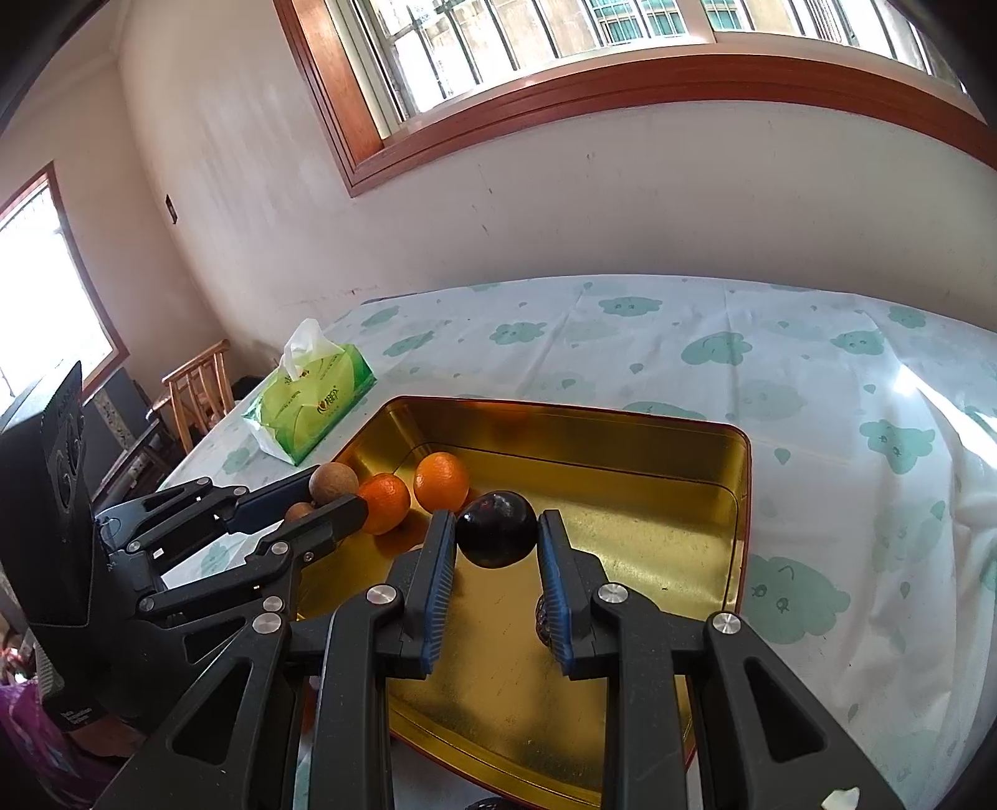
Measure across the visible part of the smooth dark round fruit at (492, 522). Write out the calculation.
Physical size ≈ 2.4 cm
Endpoints: (480, 496), (513, 564)
Size in the image = √((513 − 480)² + (564 − 496)²) = 76 px
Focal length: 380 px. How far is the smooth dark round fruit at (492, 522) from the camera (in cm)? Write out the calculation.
Distance = focal length × physical size ÷ size in the image = 380 × 2.4 ÷ 76 = 12.0 cm
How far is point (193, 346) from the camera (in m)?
2.080
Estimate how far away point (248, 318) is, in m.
1.662
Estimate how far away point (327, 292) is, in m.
1.068
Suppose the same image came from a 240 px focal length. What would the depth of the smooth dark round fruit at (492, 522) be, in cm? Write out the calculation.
Distance = focal length × physical size ÷ size in the image = 240 × 2.4 ÷ 76 = 7.6 cm
